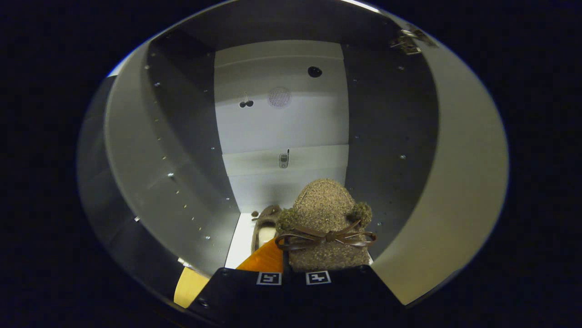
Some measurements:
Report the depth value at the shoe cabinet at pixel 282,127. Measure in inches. 14.3 in or so.
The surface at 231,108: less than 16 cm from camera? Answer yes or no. No
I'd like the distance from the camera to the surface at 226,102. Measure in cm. It's about 31.9 cm away.
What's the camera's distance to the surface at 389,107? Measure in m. I'd say 0.186 m.
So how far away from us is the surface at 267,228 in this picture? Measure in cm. The depth is 32.8 cm.
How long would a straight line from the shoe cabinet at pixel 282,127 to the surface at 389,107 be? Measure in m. Estimated: 0.257 m.
